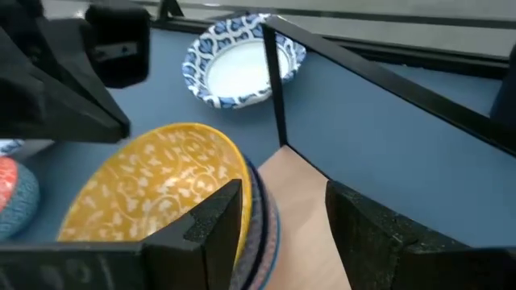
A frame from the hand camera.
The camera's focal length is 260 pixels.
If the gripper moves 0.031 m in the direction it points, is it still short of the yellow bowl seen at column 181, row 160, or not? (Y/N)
Y.
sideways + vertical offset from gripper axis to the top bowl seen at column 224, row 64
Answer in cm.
Left: 7.0 cm, then up: 3.2 cm.
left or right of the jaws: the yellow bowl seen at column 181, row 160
Left.
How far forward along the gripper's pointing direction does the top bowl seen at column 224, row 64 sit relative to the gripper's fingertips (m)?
About 0.343 m.
